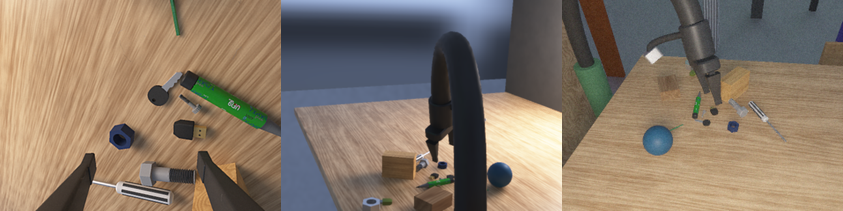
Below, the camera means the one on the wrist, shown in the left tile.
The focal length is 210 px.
distance camera to the marker seen at (229, 103): 171 mm
distant one of the screwdriver seen at (141, 191), the bolt seen at (191, 104): The screwdriver
depth of the key seen at (162, 91): 198 mm
